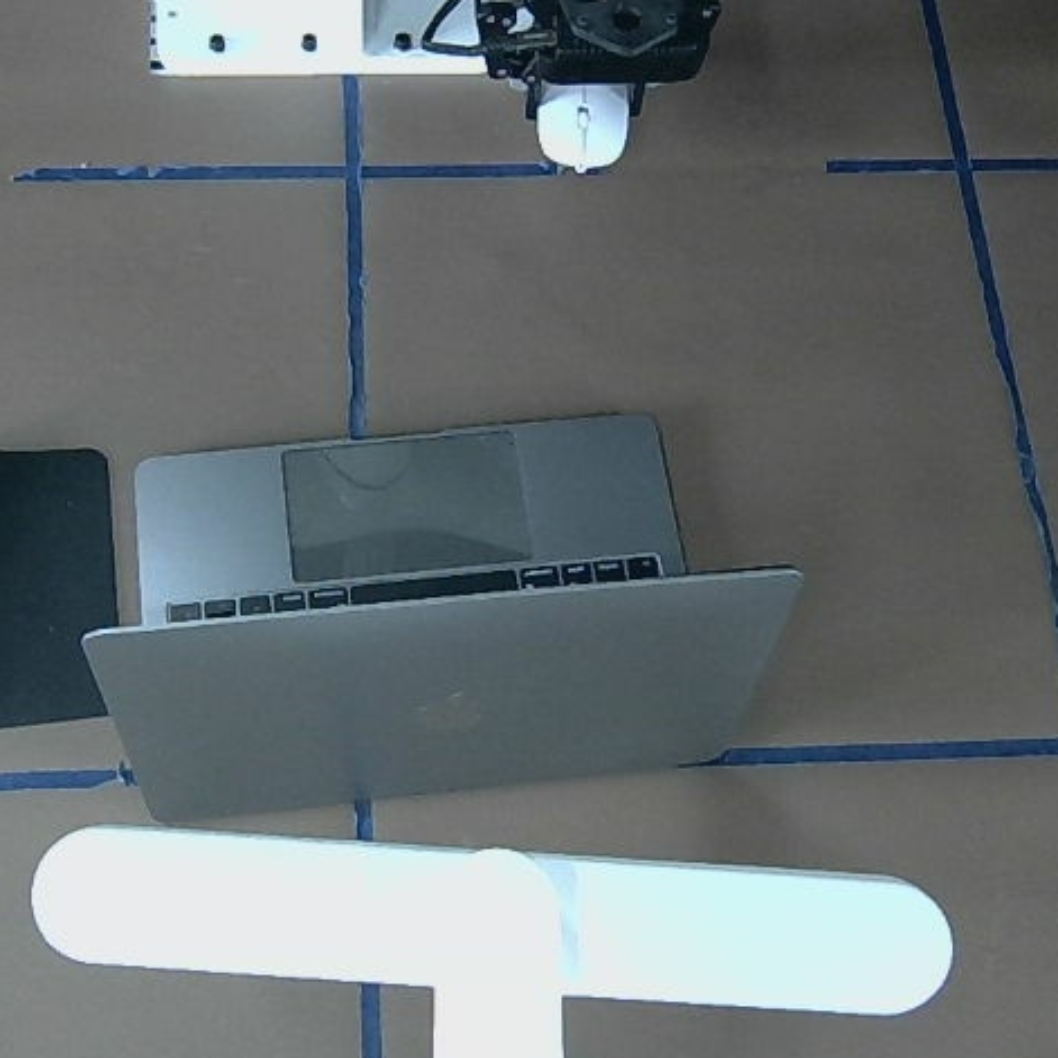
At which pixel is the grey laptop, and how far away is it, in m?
(418, 621), 0.652 m
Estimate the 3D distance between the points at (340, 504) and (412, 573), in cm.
5.9
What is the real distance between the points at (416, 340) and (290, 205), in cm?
12.6
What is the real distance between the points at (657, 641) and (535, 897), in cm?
25.2
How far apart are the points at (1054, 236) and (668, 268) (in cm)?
26.0
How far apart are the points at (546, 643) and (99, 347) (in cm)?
39.9
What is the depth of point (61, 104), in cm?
101.2
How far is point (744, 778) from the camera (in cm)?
84.4
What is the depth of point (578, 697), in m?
0.734
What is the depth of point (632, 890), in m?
0.468
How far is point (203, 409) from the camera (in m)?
0.922
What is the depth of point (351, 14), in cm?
100.2
